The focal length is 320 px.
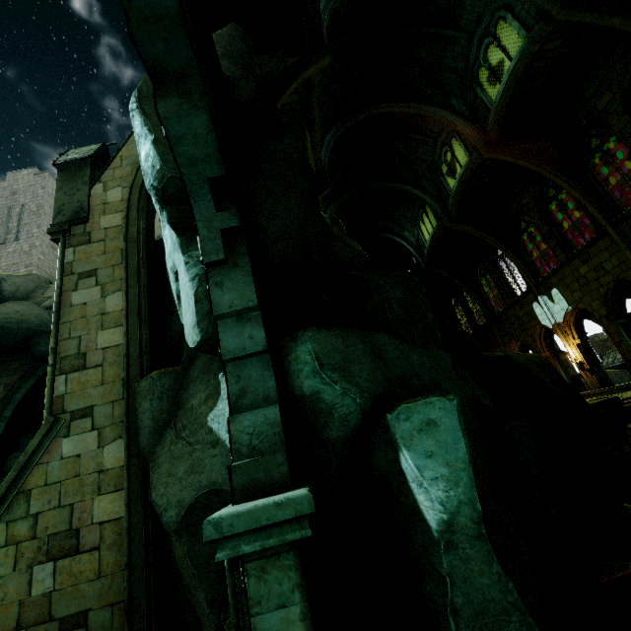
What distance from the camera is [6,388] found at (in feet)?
58.2

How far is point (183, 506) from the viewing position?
449 cm

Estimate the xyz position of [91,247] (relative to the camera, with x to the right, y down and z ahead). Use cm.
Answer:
(-557, -168, 783)

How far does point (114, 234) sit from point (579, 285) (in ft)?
70.6

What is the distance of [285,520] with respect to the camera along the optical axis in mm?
2639

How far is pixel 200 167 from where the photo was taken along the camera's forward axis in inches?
158

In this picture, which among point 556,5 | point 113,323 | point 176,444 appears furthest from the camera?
point 556,5

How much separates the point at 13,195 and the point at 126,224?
1033 inches

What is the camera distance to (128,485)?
568 cm

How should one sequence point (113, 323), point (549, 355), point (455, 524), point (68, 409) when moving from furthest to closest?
1. point (549, 355)
2. point (113, 323)
3. point (68, 409)
4. point (455, 524)

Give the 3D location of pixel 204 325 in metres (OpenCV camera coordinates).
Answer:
(-1.70, 0.16, 4.85)

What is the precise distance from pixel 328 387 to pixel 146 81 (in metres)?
5.86

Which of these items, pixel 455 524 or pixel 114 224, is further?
pixel 114 224

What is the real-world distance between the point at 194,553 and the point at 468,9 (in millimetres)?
23107

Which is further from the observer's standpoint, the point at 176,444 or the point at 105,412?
the point at 105,412

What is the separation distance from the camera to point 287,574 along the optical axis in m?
2.60

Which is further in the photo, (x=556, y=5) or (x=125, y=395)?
(x=556, y=5)

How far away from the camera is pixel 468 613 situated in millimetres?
2527

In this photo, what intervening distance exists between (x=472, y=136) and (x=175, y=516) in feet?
68.5

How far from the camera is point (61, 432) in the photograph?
616 centimetres

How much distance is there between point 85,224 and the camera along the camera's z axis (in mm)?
8125

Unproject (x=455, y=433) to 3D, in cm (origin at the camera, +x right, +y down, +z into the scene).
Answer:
(134, 112, 300)

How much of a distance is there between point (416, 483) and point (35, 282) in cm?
2394
